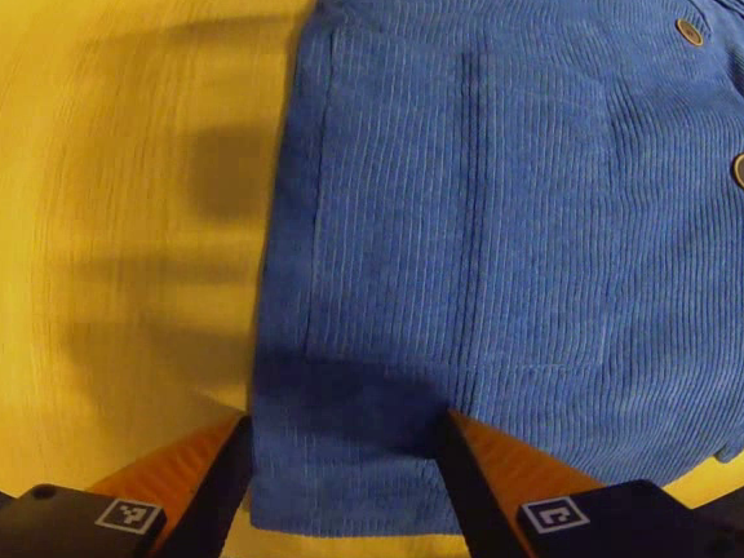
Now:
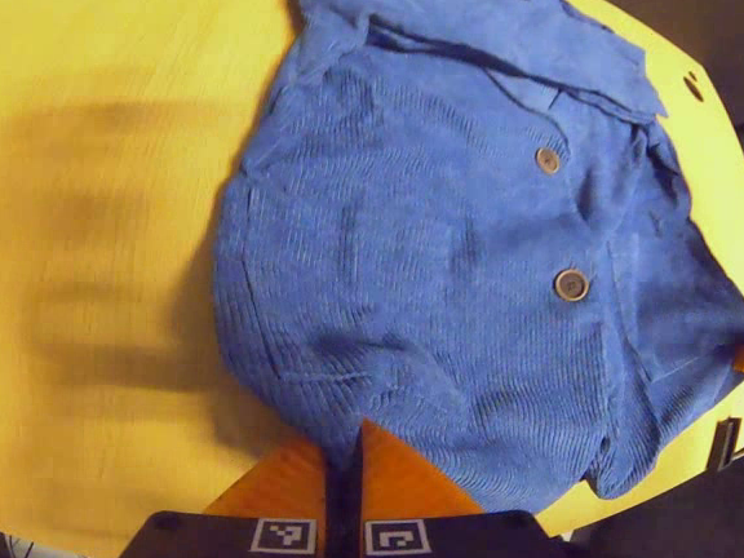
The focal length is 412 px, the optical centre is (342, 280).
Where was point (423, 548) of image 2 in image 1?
on the gripper
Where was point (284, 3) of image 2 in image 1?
out of view
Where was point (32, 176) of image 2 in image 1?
[56, 72]
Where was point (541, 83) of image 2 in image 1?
out of view
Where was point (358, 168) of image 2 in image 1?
[474, 12]
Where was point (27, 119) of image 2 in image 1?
[53, 22]
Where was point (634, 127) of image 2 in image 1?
out of view
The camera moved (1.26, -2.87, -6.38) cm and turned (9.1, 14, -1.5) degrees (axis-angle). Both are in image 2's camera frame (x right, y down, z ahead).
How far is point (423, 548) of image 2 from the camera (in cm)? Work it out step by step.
Match in image 1: it moves with the camera, so can't triangulate
Estimated depth ≈ 6.5 cm
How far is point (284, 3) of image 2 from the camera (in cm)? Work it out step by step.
Match in image 1: out of view, so can't triangulate
Estimated depth ≈ 24.4 cm
